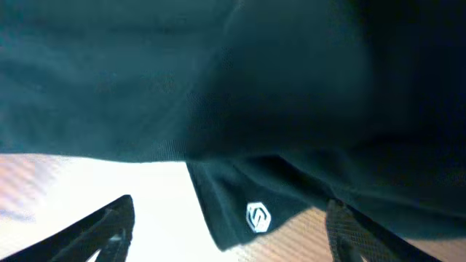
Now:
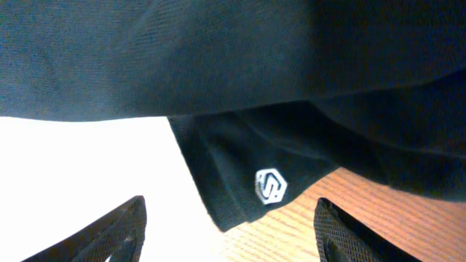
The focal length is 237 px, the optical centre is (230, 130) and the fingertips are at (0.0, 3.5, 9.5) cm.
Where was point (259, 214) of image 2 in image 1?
[249, 238]
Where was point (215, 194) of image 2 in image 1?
[215, 219]
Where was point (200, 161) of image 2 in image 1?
[207, 195]
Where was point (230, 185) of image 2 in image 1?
[227, 213]
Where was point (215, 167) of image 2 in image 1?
[215, 197]
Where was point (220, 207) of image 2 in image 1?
[219, 229]
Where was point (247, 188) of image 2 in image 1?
[240, 216]
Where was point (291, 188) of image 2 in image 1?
[274, 219]
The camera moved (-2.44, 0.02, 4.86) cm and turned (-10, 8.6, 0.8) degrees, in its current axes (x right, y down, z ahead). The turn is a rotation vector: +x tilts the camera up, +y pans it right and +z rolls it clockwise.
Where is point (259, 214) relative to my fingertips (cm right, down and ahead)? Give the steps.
In image 1: (249, 238)
Lens distortion: small
With the camera's turn undone = (249, 238) rotated by (10, -8.6, -0.8) degrees = (214, 191)
Disparity in x = 214 - 259 = -45 px
Pixels from centre = 214 - 230 = -16 px
Depth = (focal length * move right - pixels from centre * move ahead) / disparity = (237 * (-2.44) - (-16) * 4.86) / (-45) = (-578.28 - (-77.76)) / (-45) = -500.52 / (-45) = 11.1 cm
Right of the camera = (x - centre x) * depth / focal length = (259 - 230) * 11.1 / 237 = 1.4 cm
Down from the camera = (y - centre y) * depth / focal length = (214 - 130) * 11.1 / 237 = 3.9 cm
Offset = (right, down, depth) - fingertips = (1.4, 3.9, 11.1) - (0.0, 3.5, 9.5) = (1.4, 0.4, 1.6) cm
Between the fingers? maybe
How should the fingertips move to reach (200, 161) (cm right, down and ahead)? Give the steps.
In image 1: (207, 195)
Lens distortion: small
With the camera's turn undone = (207, 195) rotated by (10, -8.6, -0.8) degrees = (172, 154)
Disparity in x = 172 - 200 = -28 px
Pixels from centre = 172 - 230 = -58 px
Depth = (focal length * move right - pixels from centre * move ahead) / disparity = (237 * (-2.44) - (-58) * 4.86) / (-28) = (-578.28 - (-281.88)) / (-28) = -296.4 / (-28) = 10.6 cm
Right of the camera = (x - centre x) * depth / focal length = (200 - 230) * 10.6 / 237 = -1.3 cm
Down from the camera = (y - centre y) * depth / focal length = (161 - 130) * 10.6 / 237 = 1.4 cm
Offset = (right, down, depth) - fingertips = (-1.3, 1.4, 10.6) - (0.0, 3.5, 9.5) = (-1.3, -2.1, 1.1) cm
Between the fingers? no
